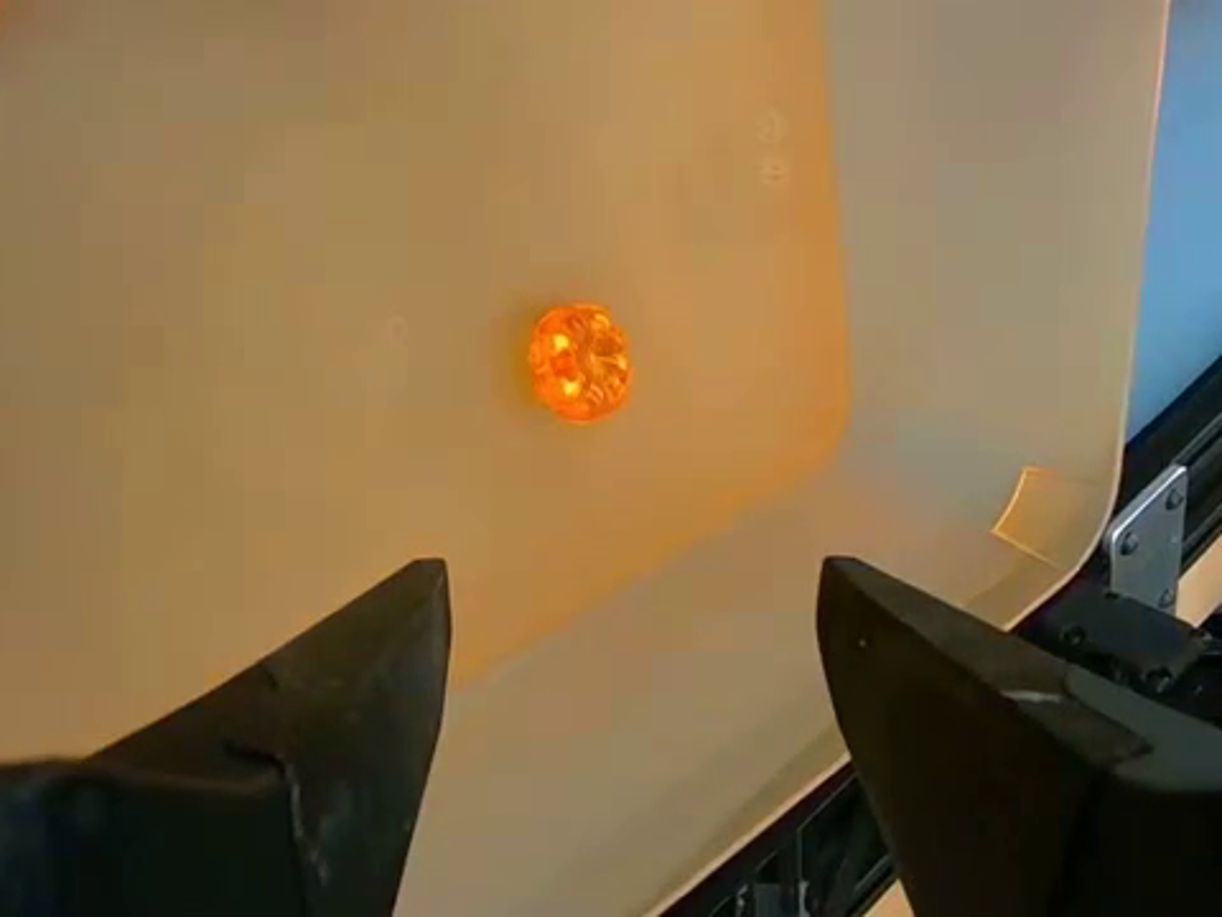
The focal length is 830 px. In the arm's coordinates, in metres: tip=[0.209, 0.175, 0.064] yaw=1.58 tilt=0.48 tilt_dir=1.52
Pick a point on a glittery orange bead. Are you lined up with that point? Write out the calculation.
Glittery orange bead: pixel (576, 360)
Where the gripper would land: (456, 429)
Offset right in the image: about 0.025 m
Offset up in the image: about 0.013 m
Image right, in the arm's axes = (cos(yaw), sin(yaw)) = (cos(1.58), sin(1.58)) = (-0.009, 1.000)
Image up, in the arm's axes = (-sin(yaw), cos(yaw)) = (-1.000, -0.009)
Move = offset right * image right + offset up * image up = 0.025 * (-0.009, 1.000) + 0.013 * (-1.000, -0.009) = (-0.013, 0.025) m
Goal = tip + move = (0.209, 0.175) + (-0.013, 0.025) = (0.196, 0.200) m
Length of the move = sqrt((-0.013)^2 + 0.025^2) = 0.028 m
Lined up (within 0.02 m)? 0.028 >= 0.02, so no
